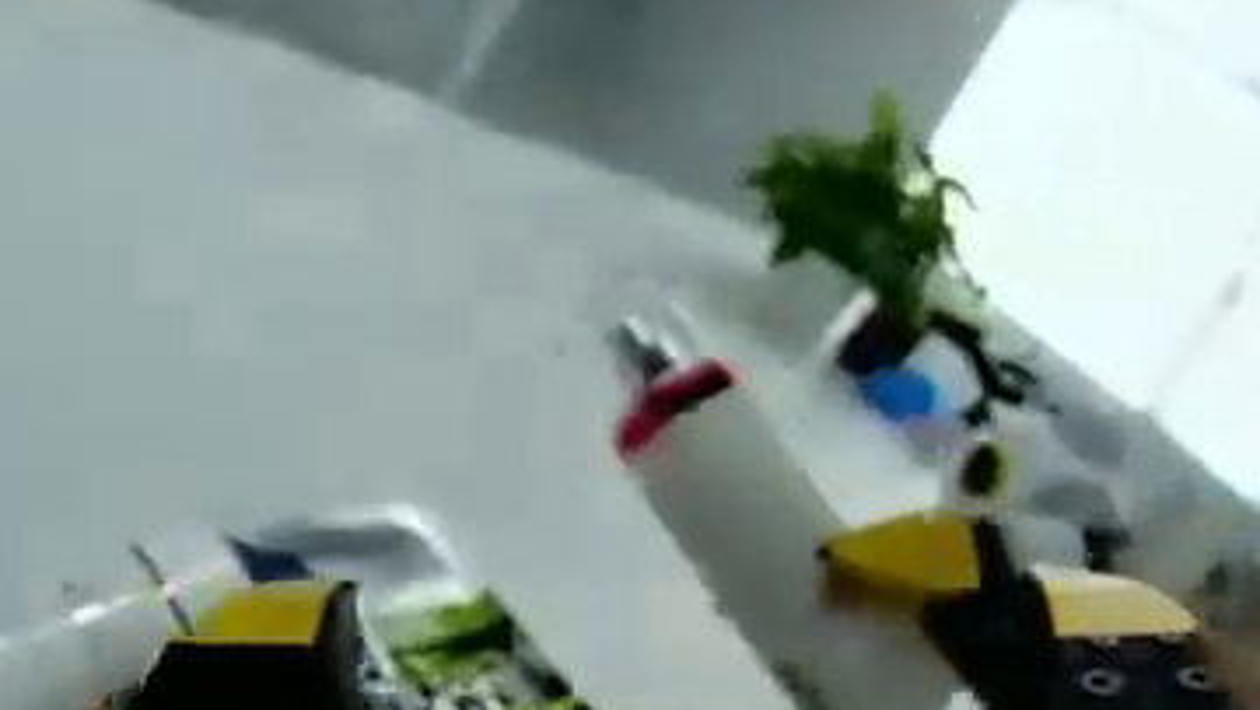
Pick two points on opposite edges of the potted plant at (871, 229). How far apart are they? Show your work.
Real size ≈ 33.6 cm
Opposite edges: (811, 133), (929, 320)
Size in the image = √((929 − 811)² + (320 − 133)²) = 221 px
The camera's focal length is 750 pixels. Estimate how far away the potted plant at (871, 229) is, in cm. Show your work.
Distance from the camera = focal length × real size ÷ size in the image = 750 × 33.6 ÷ 221 = 114.0 cm
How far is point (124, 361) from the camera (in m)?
0.296
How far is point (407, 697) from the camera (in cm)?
23.9
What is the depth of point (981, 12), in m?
2.335
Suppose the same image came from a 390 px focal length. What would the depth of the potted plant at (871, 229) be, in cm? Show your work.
Distance from the camera = focal length × real size ÷ size in the image = 390 × 33.6 ÷ 221 = 59.3 cm
